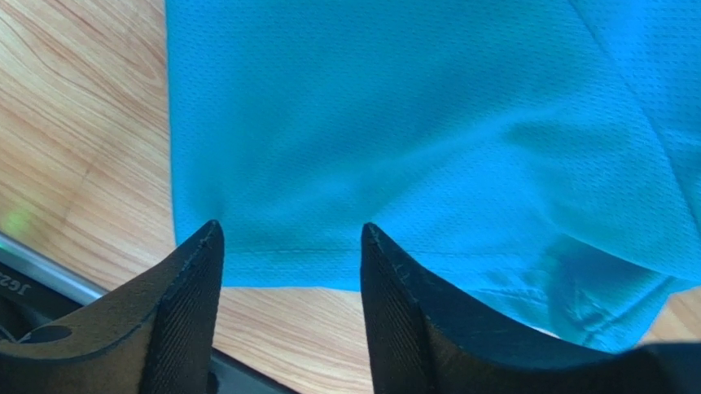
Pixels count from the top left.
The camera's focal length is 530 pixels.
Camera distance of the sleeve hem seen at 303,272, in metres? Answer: 0.169 metres
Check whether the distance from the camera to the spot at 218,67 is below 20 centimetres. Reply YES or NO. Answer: YES
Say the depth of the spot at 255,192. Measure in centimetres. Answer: 14.8 centimetres
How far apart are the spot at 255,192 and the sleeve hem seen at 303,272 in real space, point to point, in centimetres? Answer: 3.5 centimetres
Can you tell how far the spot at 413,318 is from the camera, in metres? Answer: 0.086 metres
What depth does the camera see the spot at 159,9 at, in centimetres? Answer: 11.9 centimetres
